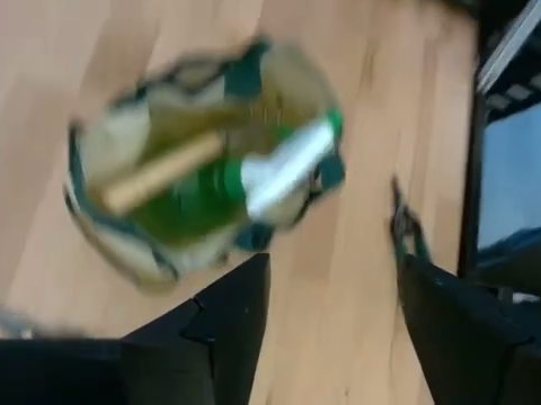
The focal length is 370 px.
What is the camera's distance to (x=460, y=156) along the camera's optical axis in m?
0.494

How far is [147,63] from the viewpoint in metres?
0.369

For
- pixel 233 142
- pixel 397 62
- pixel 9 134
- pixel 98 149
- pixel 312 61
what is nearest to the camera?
pixel 98 149

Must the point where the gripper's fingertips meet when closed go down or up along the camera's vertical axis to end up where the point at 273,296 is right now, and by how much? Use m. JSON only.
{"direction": "down", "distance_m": 0.077}

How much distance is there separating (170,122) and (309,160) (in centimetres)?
9.5

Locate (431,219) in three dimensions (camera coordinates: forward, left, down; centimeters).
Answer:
(45.9, -20.9, 2.3)

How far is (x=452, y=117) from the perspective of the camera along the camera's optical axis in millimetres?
500

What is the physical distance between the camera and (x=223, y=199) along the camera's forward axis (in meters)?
0.258

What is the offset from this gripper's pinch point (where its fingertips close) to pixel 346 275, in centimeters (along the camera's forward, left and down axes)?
(29.8, -6.7, 6.2)

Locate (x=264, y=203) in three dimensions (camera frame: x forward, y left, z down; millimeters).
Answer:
(235, 3, 0)

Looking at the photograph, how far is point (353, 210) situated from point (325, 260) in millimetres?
69

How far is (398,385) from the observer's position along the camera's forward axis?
0.407 m

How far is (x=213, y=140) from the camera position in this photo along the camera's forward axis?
264mm

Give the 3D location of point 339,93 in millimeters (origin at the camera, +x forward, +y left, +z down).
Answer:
(440, -85, -132)

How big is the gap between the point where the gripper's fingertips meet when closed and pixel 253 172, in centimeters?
14.6

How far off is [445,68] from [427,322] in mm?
530

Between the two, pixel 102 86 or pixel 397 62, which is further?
pixel 397 62

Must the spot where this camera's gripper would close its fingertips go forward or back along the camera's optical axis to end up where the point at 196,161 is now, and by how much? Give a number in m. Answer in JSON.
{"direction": "forward", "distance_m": 0.152}

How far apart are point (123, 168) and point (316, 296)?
243 millimetres

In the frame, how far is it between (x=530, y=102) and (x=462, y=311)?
795 millimetres

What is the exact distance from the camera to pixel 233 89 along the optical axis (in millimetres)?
259

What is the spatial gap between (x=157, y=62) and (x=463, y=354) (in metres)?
0.380

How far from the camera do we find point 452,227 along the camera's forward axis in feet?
1.538

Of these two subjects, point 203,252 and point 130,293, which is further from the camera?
point 130,293

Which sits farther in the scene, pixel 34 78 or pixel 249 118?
pixel 34 78

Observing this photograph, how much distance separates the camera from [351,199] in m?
0.423

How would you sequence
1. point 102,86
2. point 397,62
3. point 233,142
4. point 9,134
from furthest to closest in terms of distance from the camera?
point 397,62 → point 102,86 → point 9,134 → point 233,142
